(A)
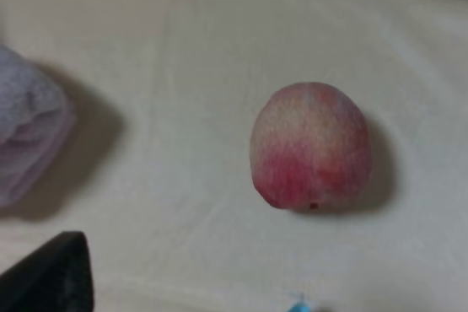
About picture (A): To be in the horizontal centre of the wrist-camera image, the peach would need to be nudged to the left.
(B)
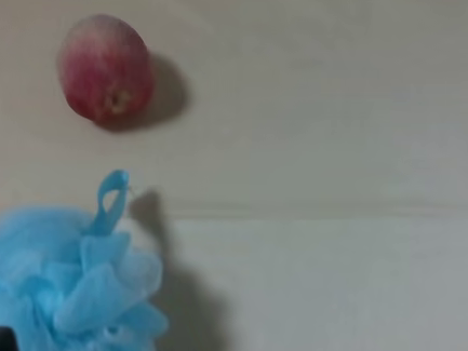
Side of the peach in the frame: left.
